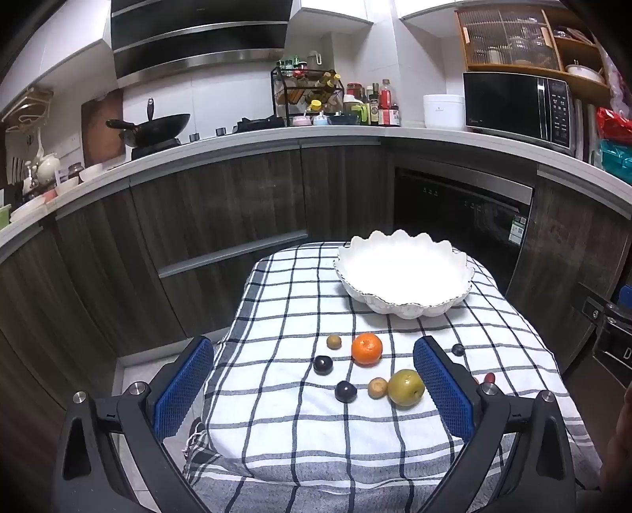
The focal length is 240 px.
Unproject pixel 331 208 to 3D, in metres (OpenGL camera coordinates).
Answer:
(0.074, 0.236, -0.943)

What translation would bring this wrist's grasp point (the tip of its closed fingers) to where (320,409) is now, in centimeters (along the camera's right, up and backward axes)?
(0.9, -14.5, -14.1)

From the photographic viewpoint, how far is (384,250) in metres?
0.570

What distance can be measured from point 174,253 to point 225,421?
2.186ft

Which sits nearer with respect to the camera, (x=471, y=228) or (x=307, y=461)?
(x=307, y=461)

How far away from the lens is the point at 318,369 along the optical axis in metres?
0.319

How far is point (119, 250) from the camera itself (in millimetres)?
635

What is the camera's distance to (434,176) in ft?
2.470

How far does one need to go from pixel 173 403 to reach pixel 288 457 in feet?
0.726

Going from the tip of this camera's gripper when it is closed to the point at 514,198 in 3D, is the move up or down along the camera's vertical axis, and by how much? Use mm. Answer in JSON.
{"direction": "up", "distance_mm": 233}

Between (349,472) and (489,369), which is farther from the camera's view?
(489,369)

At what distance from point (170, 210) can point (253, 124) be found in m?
0.479

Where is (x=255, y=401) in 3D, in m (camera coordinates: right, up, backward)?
(-0.077, -0.179, -0.285)

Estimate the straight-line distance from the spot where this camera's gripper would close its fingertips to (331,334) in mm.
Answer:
276

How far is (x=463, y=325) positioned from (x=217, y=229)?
2.520 feet

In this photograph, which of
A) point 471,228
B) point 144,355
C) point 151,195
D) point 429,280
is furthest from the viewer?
point 144,355

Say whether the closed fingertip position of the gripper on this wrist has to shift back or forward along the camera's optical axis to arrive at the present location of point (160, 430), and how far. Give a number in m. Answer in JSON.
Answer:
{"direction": "back", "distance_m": 0.076}

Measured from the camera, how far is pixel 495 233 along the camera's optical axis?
23.22 inches

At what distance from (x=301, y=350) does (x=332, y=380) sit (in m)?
0.076

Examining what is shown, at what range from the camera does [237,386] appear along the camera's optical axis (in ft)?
1.000

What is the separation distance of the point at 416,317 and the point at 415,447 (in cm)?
21.7

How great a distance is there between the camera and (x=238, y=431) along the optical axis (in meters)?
0.243

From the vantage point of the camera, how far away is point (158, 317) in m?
0.810

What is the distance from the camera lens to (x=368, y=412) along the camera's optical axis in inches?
10.27

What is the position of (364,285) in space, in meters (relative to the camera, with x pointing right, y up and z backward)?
(0.107, -0.036, -0.503)

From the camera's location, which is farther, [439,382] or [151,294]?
[151,294]

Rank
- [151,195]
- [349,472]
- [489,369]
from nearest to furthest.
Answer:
[349,472] → [489,369] → [151,195]
